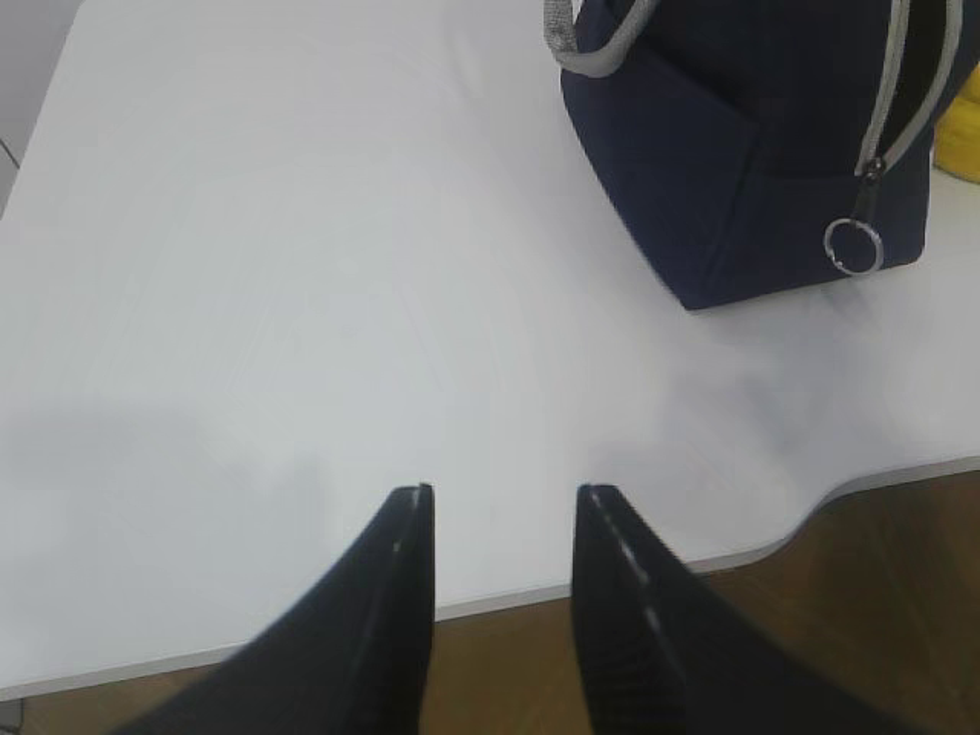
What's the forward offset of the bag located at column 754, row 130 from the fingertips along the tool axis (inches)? Close to 9.4in.
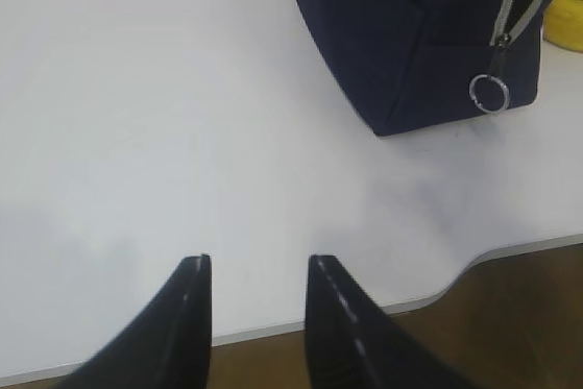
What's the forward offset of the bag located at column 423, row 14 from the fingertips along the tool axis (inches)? Close to 9.5in.
